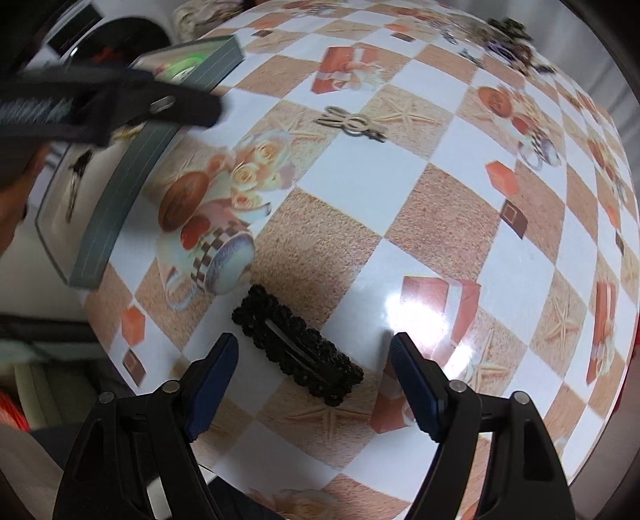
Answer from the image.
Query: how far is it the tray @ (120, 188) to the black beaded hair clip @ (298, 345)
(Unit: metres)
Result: 0.189 metres
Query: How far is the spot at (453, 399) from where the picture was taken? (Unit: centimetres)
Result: 6.5 centimetres
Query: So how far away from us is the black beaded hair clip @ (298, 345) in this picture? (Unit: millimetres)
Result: 131 millimetres
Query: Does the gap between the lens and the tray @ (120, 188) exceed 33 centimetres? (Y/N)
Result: N
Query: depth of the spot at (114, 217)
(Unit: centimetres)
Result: 15.6 centimetres
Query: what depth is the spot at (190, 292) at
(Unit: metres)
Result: 0.148 metres
